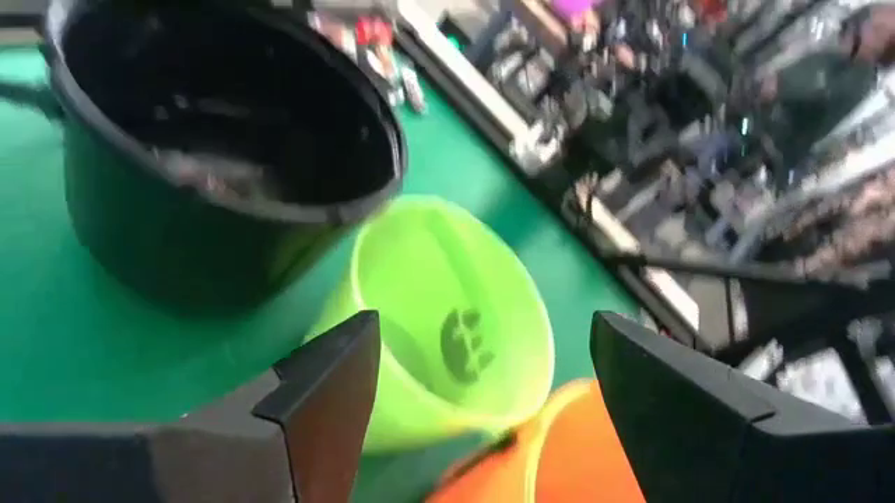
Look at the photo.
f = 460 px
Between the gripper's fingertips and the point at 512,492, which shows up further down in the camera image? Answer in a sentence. In the camera image, the point at 512,492 appears further down.
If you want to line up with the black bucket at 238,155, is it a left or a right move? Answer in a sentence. In this image, the black bucket at 238,155 sits on the gripper's left.
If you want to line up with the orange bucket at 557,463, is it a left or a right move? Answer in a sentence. In this image, the orange bucket at 557,463 sits on the gripper's right.
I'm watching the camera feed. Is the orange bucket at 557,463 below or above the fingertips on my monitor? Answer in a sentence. The orange bucket at 557,463 appears below the fingertips in the picture.
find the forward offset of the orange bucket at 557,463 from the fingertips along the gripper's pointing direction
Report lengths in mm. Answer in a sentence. The forward offset of the orange bucket at 557,463 from the gripper's fingertips along the gripper's pointing direction is 151 millimeters.
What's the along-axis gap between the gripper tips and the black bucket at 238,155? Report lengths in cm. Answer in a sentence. Ignoring sideways offset, the black bucket at 238,155 is ahead of the fingertips along the tool axis by 25.3 centimeters.
